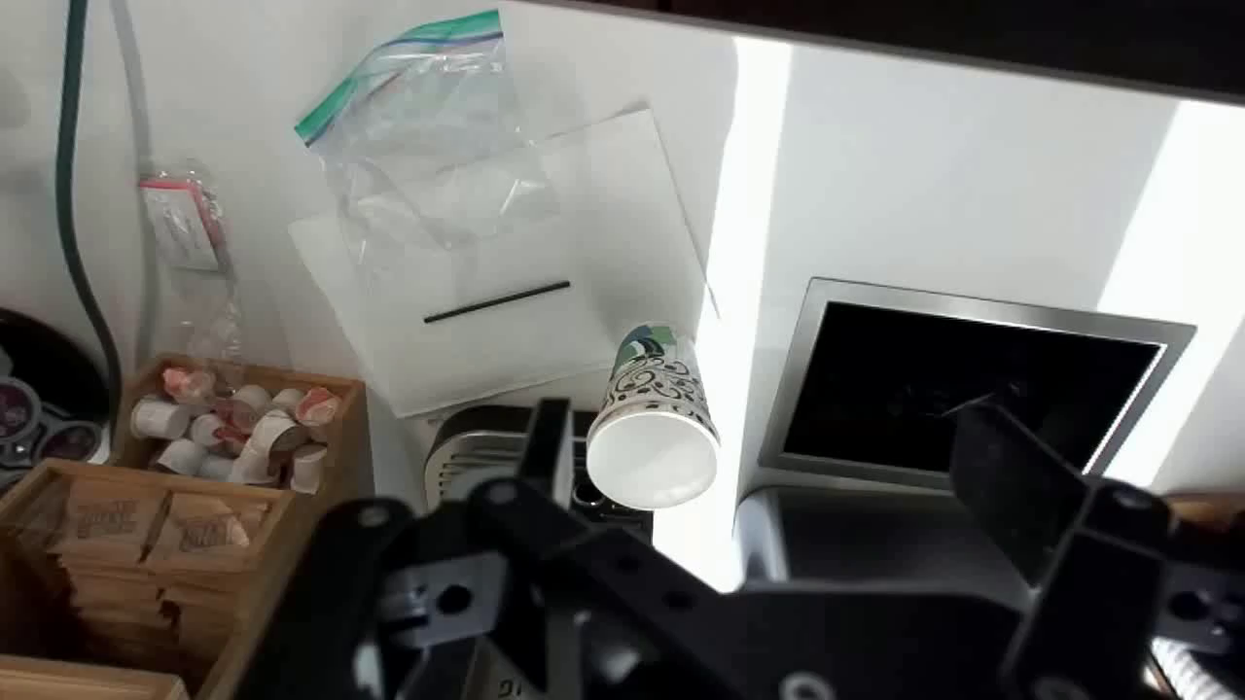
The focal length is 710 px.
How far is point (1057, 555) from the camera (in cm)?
9.5
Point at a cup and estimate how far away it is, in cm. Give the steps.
Pixel: (651, 458)
Edge pixels: (596, 417), (710, 417)
Size in the image = 710 - 596 = 114 px
Actual size ≈ 7.1 cm
Distance = focal length × actual size / size in the image = 710 × 7.1 / 114 = 44.2 cm
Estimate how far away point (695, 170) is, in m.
0.480
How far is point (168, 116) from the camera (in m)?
0.483
